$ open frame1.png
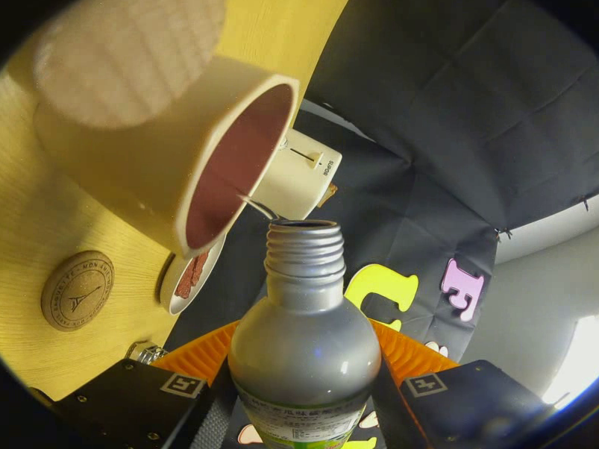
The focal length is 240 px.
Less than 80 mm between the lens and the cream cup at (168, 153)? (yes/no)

yes

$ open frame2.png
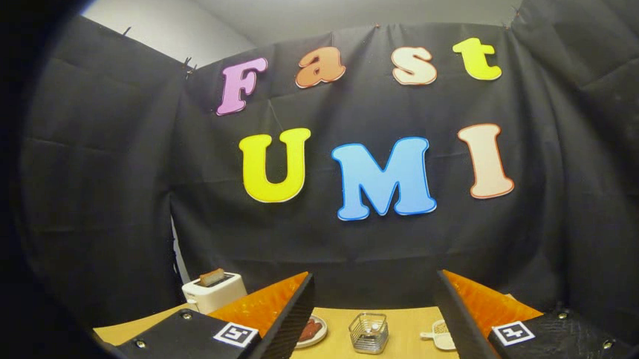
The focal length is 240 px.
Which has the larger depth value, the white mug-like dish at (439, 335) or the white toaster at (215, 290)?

Farther: the white toaster

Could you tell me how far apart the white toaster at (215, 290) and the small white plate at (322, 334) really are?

About 323 mm.

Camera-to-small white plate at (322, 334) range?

Roughly 483 mm from the viewpoint.

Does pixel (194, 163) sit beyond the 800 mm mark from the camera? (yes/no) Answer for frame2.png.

yes

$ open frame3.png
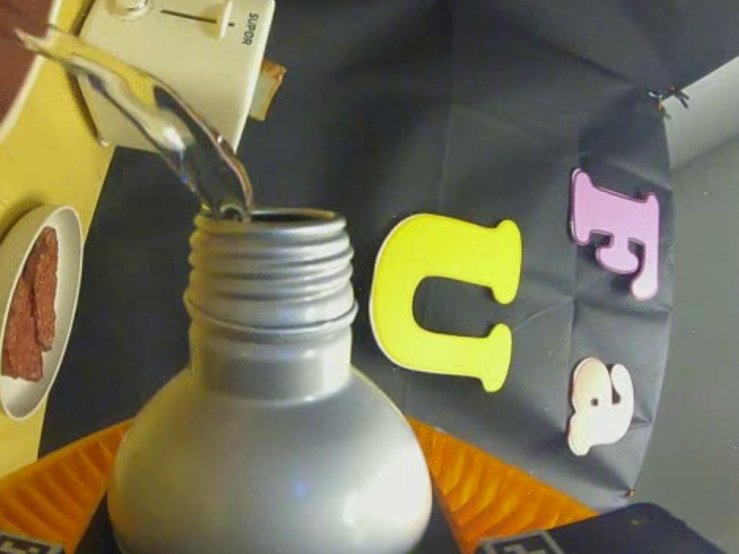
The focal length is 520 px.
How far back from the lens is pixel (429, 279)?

Around 830 mm.

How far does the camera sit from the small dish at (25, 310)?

Depth: 311 mm.

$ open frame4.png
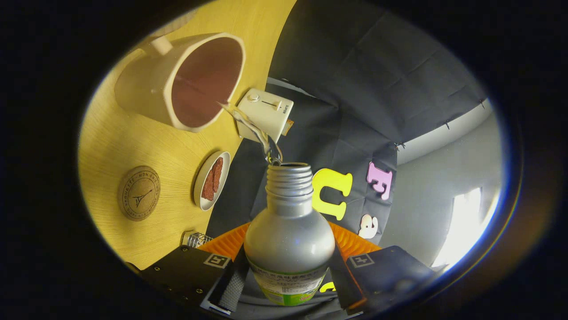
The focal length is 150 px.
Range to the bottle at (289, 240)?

Approximately 76 mm.

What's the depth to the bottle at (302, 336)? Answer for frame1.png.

80 mm, roughly.

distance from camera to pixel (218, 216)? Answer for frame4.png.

Somewhere near 590 mm.

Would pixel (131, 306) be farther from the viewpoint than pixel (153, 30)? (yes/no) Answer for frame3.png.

yes

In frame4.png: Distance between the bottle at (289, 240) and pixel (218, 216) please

Close to 646 mm.

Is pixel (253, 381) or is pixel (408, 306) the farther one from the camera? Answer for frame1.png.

Pixel (408, 306) lies farther out.

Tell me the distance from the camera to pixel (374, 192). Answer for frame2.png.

772 mm or so.

